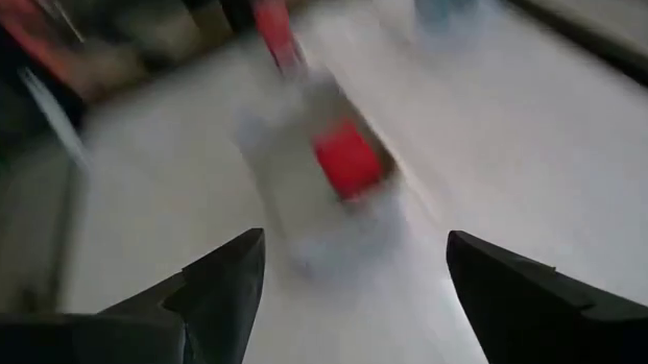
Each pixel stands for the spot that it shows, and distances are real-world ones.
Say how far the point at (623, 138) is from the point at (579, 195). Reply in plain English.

Close to 8.2 centimeters.

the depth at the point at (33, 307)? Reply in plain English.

Estimated at 42.4 centimeters.

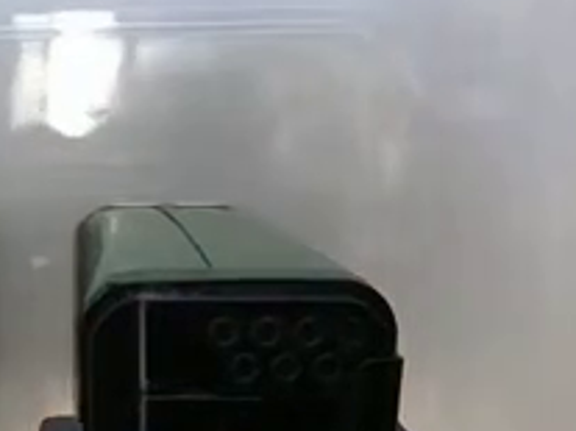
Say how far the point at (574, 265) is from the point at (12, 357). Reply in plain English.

Close to 10.7 centimeters.

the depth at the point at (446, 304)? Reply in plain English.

Estimated at 17.6 centimeters.

